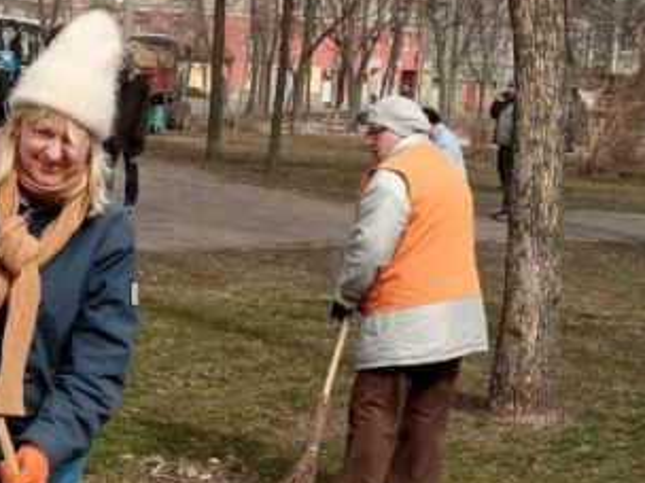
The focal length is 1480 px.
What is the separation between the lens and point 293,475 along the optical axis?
5.62 meters

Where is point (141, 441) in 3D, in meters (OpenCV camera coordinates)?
(-0.83, 0.91, 6.69)

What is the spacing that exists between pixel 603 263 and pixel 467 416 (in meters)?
7.40

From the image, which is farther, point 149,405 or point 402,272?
point 149,405

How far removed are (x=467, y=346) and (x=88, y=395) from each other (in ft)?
8.37

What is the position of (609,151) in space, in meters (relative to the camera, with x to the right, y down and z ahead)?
(5.46, -1.71, 28.98)

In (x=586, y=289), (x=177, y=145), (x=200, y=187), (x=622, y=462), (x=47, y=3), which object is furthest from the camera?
(x=47, y=3)

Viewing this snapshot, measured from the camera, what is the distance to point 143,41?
42.1 meters

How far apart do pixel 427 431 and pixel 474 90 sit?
71325 millimetres

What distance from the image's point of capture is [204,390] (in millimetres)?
7857

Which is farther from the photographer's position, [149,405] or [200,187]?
[200,187]

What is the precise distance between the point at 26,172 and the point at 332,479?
3.51 m

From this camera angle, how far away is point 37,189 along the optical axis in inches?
124

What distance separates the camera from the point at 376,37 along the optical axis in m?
56.3

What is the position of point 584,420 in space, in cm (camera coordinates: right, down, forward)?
(134, 92, 772)

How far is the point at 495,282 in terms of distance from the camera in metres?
12.7

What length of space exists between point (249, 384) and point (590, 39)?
45735 mm

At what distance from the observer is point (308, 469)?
562 centimetres

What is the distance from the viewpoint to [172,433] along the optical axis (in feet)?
22.7

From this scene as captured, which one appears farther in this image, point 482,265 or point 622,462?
point 482,265

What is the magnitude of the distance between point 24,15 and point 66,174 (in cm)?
7792

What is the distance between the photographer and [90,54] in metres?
3.25

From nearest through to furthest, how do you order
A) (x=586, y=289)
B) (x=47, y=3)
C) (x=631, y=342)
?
(x=631, y=342)
(x=586, y=289)
(x=47, y=3)
